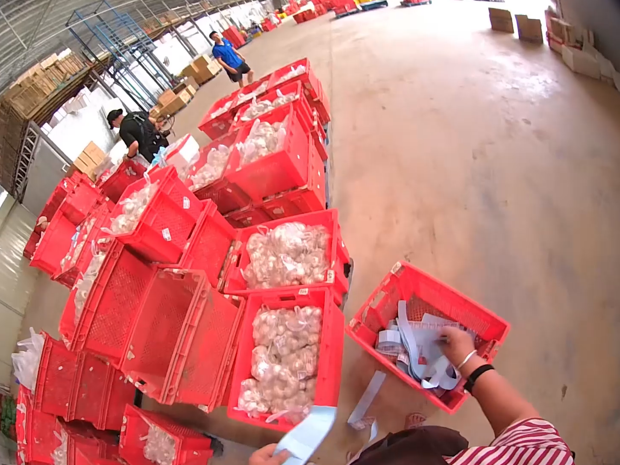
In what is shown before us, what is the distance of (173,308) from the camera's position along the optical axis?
1.243 m

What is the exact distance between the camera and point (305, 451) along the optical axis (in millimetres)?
340

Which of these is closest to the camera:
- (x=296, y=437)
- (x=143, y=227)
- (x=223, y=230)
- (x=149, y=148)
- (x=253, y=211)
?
(x=296, y=437)

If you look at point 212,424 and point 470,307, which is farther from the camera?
point 212,424

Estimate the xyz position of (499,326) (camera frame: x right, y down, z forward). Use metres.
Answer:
(0.757, 0.354, 0.779)

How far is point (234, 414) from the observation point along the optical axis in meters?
0.876

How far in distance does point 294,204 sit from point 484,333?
1.289m

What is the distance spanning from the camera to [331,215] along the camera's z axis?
131.5 centimetres

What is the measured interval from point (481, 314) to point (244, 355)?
1.052 meters

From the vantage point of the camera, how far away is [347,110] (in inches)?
107.74

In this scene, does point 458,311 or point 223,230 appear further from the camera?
point 223,230

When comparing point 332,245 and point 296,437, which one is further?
point 332,245

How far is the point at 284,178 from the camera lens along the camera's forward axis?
1.525 m

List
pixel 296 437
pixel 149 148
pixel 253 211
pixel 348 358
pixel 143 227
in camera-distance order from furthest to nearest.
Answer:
pixel 149 148 > pixel 253 211 > pixel 348 358 > pixel 143 227 > pixel 296 437

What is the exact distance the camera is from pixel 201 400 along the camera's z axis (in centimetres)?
90.5

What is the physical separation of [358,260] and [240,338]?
0.877 meters

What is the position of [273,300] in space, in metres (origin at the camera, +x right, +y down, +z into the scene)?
(-0.170, 0.320, 1.193)

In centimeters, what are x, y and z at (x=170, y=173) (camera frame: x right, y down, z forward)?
(-66.1, -28.9, 110.6)

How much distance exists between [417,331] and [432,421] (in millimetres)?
481

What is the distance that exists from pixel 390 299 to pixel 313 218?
582mm

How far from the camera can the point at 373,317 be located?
1.170 metres

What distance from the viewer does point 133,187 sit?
4.366 feet

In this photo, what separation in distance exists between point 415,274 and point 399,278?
78mm
